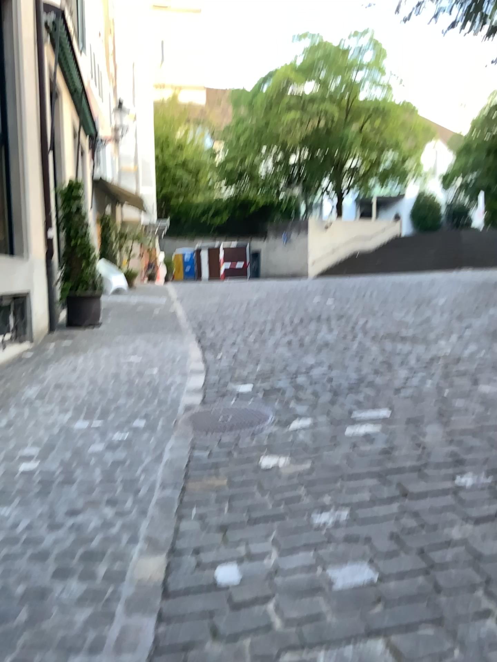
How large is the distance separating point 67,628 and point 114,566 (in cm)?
38

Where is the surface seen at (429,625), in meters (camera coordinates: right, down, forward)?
(0.62, 1.03, 1.88)

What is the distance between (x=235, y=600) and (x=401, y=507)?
1054 millimetres

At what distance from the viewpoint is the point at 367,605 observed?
1979mm

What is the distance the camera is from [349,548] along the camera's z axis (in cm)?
234

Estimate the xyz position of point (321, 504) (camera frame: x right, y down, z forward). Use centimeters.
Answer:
(37, 91, 276)

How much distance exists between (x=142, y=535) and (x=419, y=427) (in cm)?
215

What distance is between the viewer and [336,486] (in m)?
2.96

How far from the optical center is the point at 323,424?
13.2 feet

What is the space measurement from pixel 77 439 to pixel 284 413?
158cm

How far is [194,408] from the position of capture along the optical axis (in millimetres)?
4586

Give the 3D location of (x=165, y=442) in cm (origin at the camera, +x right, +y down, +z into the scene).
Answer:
(-55, 80, 372)

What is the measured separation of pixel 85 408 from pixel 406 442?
2.45 meters

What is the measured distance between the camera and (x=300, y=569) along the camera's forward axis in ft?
7.22

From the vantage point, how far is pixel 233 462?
3.36 metres

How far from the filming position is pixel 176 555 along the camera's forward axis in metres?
2.33

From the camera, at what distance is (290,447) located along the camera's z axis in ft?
11.7
